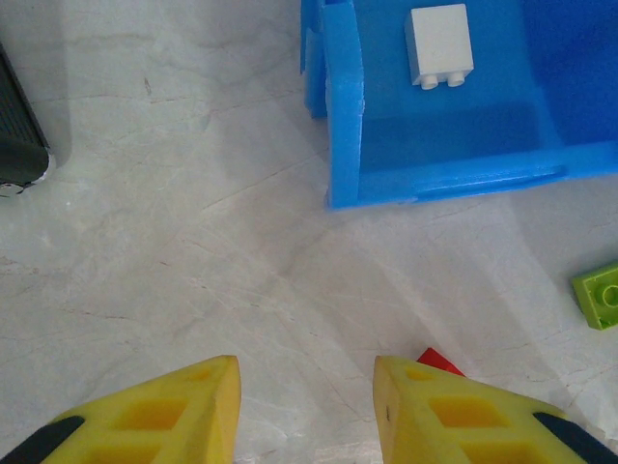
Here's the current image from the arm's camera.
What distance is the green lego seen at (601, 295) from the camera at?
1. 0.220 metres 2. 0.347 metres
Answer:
1.
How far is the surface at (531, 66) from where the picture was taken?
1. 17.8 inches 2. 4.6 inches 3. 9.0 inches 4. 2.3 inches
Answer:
3.
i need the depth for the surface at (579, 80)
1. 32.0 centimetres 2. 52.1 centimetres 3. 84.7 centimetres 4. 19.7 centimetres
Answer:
4.
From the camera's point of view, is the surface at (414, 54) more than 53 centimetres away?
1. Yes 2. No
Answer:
2.
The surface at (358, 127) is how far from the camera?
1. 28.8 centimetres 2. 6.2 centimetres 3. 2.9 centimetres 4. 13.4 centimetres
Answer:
4.
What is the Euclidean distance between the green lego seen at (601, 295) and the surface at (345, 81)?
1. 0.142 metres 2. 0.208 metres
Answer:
2.
